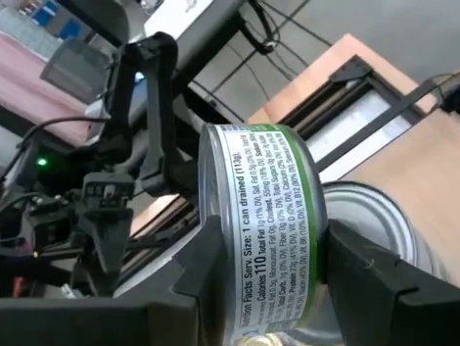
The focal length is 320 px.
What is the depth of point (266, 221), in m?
0.095
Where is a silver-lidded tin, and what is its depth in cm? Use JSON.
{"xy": [259, 187], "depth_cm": 9.8}
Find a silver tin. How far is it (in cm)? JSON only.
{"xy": [218, 180], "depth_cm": 10.0}
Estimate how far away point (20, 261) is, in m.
0.622
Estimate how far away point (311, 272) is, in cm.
9.8
